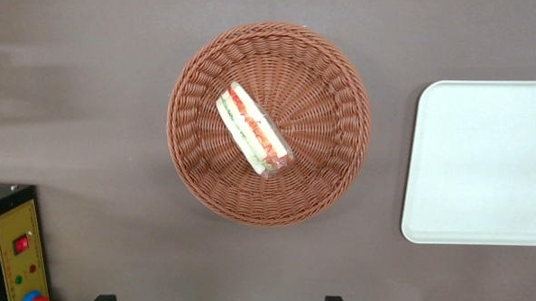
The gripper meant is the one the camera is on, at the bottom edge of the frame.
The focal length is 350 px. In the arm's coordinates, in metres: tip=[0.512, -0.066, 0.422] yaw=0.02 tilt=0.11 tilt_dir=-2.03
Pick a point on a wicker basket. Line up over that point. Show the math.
Wicker basket: pixel (308, 86)
Going straight down, the gripper lands at: (253, 153)
Offset right in the image ≈ 0.084 m
Offset up in the image ≈ 0.103 m
Image right, in the arm's axes = (cos(yaw), sin(yaw)) = (cos(0.02), sin(0.02)) = (1.000, 0.020)
Image up, in the arm's axes = (-sin(yaw), cos(yaw)) = (-0.020, 1.000)
Move = offset right × image right + offset up × image up = 0.084 × (1.000, 0.020) + 0.103 × (-0.020, 1.000) = (0.082, 0.105) m
Goal = tip + move = (0.512, -0.066) + (0.082, 0.105) = (0.594, 0.039) m
Distance to move = √(0.082² + 0.105²) = 0.133 m
Already lined up (within 0.02 m)? 0.133 ≥ 0.02, so no
